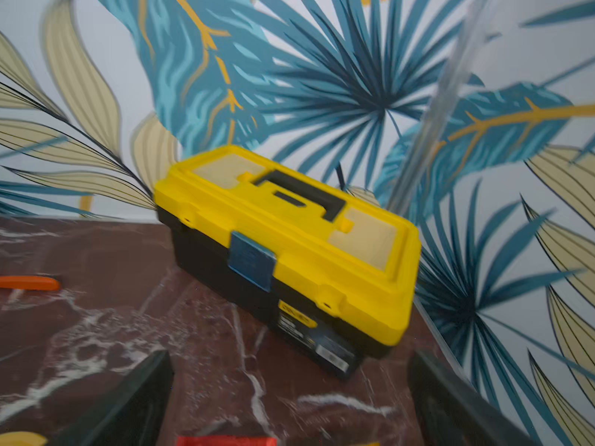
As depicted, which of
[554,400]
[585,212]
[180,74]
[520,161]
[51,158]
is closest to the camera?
[585,212]

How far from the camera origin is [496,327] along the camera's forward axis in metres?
0.404

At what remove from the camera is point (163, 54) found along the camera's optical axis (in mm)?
391

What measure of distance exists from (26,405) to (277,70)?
535 millimetres

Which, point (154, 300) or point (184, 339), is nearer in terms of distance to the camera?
point (184, 339)

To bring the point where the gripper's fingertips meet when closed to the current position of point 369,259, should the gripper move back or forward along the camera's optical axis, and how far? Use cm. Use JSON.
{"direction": "forward", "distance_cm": 17.8}

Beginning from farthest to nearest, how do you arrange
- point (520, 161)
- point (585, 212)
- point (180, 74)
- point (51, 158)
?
point (51, 158) → point (180, 74) → point (520, 161) → point (585, 212)

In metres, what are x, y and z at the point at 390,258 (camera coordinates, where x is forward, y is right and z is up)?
(0.285, 0.103, -0.037)

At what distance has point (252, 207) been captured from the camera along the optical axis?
0.304 metres

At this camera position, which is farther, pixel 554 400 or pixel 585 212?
pixel 554 400

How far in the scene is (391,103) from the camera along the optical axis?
0.510 meters

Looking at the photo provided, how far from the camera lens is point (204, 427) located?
282 millimetres

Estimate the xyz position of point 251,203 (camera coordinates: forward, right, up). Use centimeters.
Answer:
(31.0, -5.7, 2.3)

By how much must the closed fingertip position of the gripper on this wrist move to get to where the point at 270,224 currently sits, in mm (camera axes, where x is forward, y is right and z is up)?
(191, -29, 48)

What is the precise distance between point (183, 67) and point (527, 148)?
54.1 cm

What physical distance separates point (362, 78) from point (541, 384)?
0.511 metres

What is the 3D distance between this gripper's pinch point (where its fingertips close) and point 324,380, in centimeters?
29.7

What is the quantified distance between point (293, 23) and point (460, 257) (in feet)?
1.566

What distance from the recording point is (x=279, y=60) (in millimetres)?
429

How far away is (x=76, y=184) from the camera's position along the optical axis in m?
0.471

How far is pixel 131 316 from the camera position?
14.08 inches

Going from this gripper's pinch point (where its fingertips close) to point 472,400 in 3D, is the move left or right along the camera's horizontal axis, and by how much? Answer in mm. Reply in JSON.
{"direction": "right", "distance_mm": 51}

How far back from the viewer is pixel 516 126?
0.389 m

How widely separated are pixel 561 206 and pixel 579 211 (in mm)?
19

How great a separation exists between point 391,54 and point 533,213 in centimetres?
33.1

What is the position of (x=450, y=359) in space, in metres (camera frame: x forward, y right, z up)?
(0.430, 0.254, -0.212)
